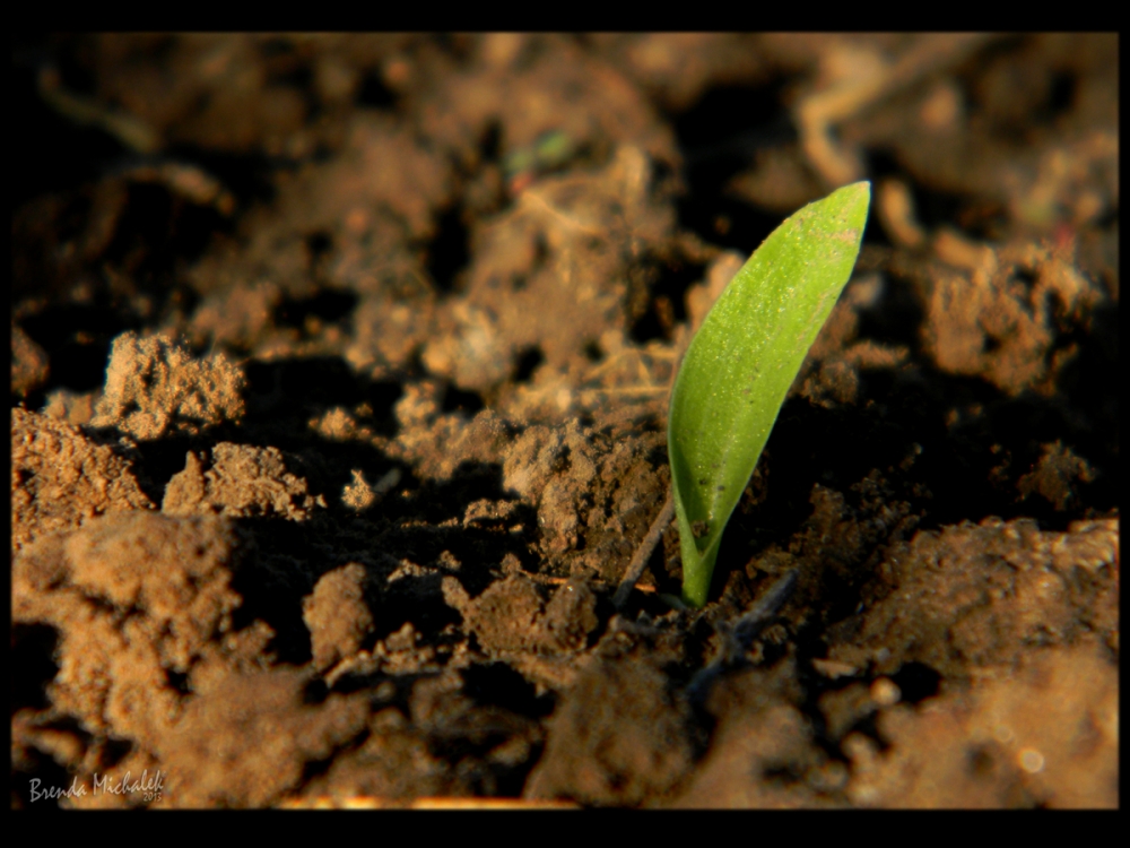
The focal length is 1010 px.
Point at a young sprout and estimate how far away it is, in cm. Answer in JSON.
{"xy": [752, 369], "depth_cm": 9.5}
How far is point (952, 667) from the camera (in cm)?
9.0
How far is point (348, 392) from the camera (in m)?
0.131
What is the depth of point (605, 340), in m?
0.140
